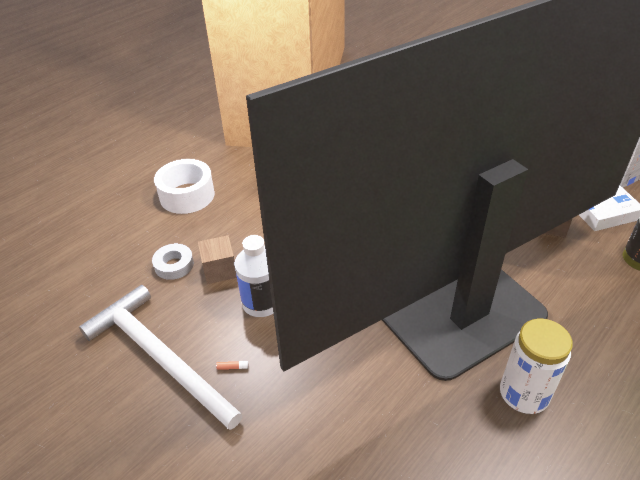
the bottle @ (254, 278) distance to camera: 84.6 centimeters
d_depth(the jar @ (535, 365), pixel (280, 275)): 9.6 centimeters
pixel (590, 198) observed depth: 90.2 centimeters
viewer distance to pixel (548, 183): 80.3 centimeters
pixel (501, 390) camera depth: 79.1 centimeters
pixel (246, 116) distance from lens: 118.2 centimeters
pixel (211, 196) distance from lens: 110.6 centimeters
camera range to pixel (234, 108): 117.4 centimeters
